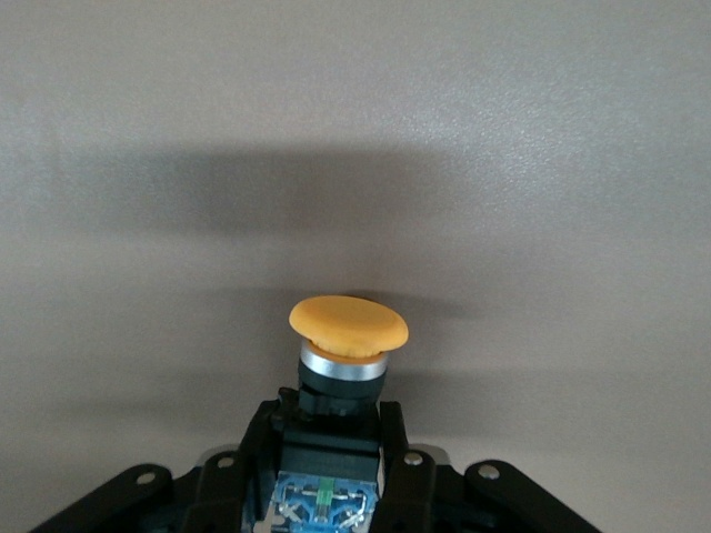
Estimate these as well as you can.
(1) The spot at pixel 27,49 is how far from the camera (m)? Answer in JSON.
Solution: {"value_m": 0.149}
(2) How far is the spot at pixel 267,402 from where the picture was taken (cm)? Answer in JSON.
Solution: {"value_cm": 15.8}
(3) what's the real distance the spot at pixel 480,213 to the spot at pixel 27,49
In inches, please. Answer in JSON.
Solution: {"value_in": 6.6}
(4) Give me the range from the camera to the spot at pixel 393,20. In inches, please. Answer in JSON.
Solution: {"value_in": 5.4}
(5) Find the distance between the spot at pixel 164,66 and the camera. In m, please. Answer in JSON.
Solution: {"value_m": 0.147}
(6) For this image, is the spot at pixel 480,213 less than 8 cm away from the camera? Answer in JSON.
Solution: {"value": false}
